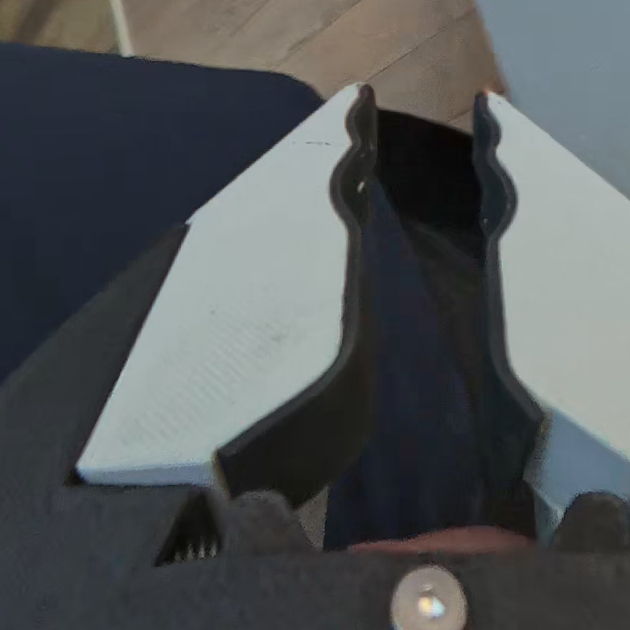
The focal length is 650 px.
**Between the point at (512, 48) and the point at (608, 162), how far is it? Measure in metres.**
0.060 m

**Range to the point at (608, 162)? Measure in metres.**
0.212 m

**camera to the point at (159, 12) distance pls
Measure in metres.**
1.911 m

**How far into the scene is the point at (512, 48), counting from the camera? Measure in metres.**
0.229 m

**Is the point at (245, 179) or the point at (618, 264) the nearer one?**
the point at (618, 264)

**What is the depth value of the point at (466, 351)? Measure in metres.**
0.279 m

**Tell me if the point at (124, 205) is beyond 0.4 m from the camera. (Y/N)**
N

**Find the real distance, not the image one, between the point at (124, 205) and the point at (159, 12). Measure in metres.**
1.908 m

